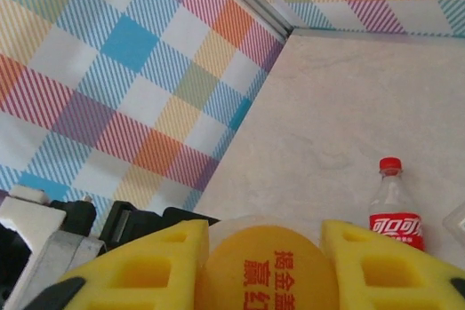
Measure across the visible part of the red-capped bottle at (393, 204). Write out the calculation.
True size ≈ 5.6 cm
Edges: (369, 208), (413, 202)
Size in pixels = √((413 − 369)² + (208 − 202)²) = 44 px
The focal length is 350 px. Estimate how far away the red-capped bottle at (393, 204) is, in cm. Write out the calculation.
Distance = focal length × true size ÷ size in pixels = 350 × 5.6 ÷ 44 = 44.5 cm
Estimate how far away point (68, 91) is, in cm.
65.1
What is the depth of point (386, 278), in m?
0.071
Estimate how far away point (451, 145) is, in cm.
48.5
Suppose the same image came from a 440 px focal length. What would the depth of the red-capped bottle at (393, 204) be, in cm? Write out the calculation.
Distance = focal length × true size ÷ size in pixels = 440 × 5.6 ÷ 44 = 56.0 cm
